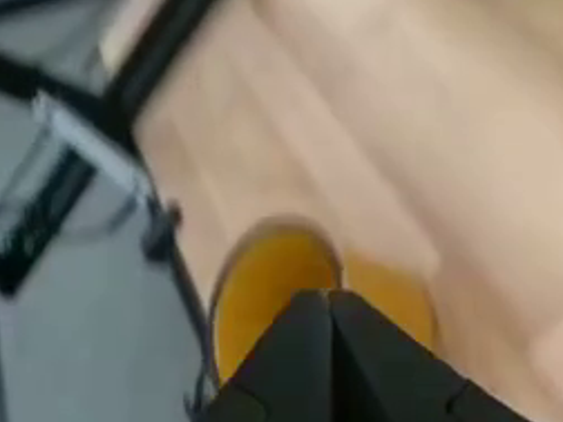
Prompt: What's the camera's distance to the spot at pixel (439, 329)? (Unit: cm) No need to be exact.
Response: 44

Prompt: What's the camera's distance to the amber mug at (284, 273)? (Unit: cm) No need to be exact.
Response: 44

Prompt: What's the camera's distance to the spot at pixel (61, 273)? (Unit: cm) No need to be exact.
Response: 272

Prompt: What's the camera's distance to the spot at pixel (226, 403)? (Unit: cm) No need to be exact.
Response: 7

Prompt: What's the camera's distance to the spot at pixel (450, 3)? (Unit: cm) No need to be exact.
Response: 51

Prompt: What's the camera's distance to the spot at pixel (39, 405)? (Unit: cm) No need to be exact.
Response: 255

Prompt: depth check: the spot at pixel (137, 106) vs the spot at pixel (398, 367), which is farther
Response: spot at pixel (137, 106)

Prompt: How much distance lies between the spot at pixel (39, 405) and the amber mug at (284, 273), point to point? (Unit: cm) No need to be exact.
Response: 237

